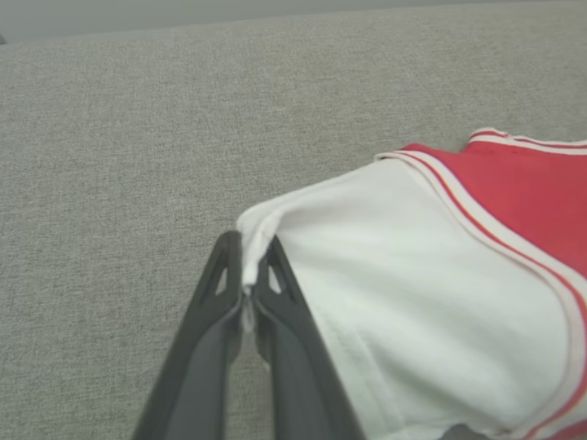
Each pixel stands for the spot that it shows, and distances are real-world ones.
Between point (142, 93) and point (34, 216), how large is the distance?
10.9 centimetres

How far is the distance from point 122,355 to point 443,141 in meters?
0.207

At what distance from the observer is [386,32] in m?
0.319

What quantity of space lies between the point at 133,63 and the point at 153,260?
0.170 meters

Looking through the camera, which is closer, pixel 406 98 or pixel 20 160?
pixel 20 160

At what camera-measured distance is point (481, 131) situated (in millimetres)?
247

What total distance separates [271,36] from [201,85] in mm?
81

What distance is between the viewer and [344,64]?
28.4cm

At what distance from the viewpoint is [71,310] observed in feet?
0.554

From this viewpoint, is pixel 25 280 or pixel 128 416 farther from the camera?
pixel 25 280

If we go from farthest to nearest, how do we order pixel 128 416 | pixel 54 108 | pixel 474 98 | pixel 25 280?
pixel 474 98 → pixel 54 108 → pixel 25 280 → pixel 128 416

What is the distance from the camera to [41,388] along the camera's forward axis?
151 mm

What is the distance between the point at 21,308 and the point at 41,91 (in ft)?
0.535

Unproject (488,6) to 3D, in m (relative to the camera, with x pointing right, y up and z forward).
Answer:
(0.167, 0.185, 0.364)

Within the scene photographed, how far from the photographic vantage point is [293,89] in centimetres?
26.3

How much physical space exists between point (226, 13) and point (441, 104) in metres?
0.386

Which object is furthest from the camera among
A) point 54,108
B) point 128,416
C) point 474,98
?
point 474,98

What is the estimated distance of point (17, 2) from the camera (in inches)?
18.32

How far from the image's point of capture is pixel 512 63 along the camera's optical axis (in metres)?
0.299

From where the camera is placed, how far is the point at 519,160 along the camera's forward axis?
0.739ft

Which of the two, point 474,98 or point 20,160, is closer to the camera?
point 20,160

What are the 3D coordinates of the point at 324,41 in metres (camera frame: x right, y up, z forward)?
(0.023, 0.134, 0.302)

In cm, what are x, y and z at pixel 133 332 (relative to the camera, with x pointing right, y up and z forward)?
(-7.0, -5.0, 16.7)
